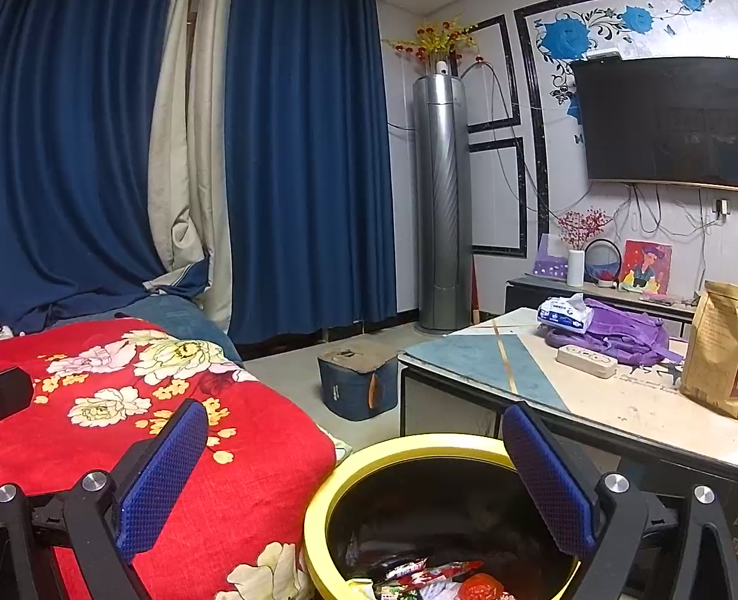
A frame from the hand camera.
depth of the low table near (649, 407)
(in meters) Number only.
0.55
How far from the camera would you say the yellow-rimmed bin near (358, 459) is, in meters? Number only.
0.36
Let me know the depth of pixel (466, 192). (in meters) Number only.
2.37
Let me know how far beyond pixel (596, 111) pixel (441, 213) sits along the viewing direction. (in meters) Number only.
0.74
